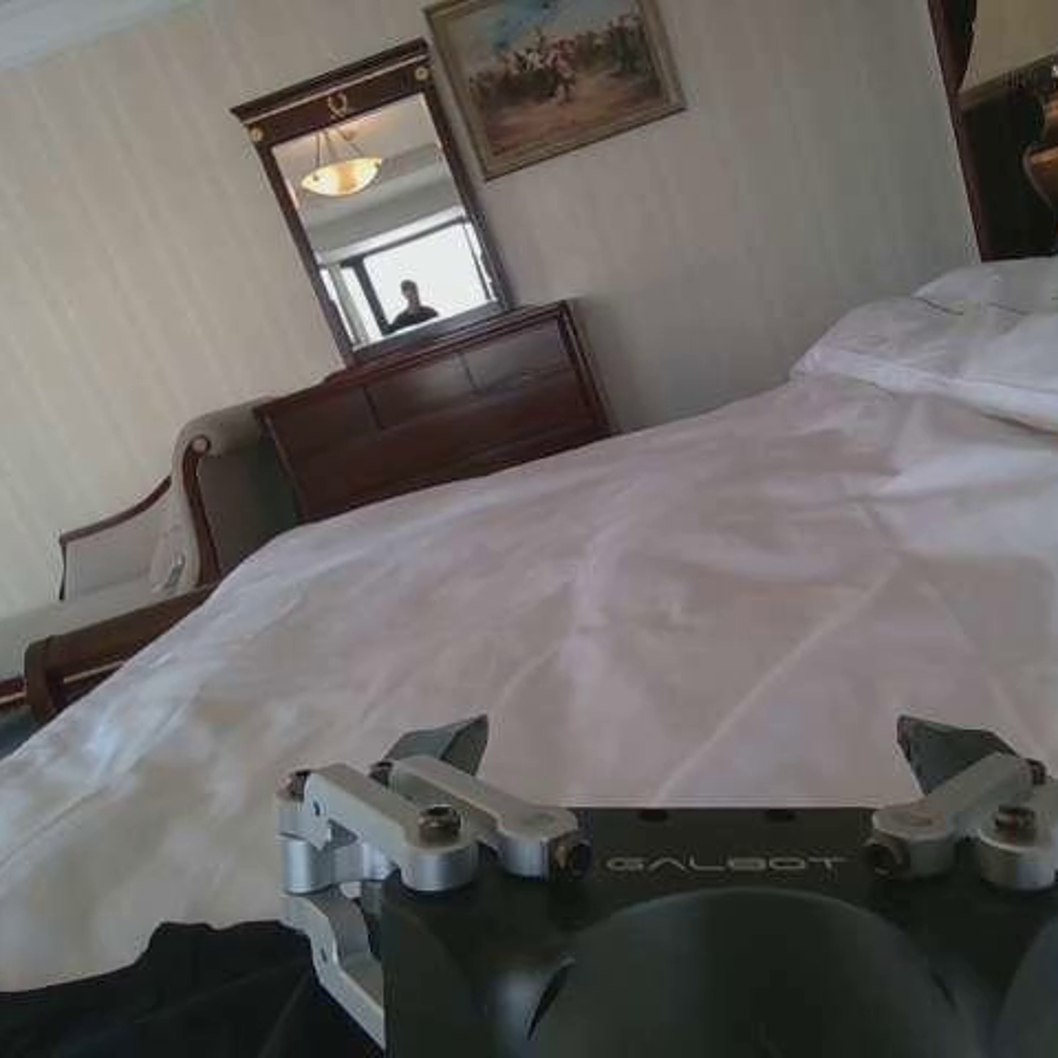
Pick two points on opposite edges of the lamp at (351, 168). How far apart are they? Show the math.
True size ≈ 21.5 cm
Opposite edges: (318, 158), (375, 176)
Size in the image = √((375 − 318)² + (176 − 158)²) = 60 px
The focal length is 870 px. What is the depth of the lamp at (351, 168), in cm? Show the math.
Depth = focal length × true size / size in the image = 870 × 21.5 / 60 = 311.8 cm
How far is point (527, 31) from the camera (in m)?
3.089
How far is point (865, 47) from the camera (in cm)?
313.5
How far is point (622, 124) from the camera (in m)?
3.184
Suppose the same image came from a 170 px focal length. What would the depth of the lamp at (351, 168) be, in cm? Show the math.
Depth = focal length × true size / size in the image = 170 × 21.5 / 60 = 60.9 cm
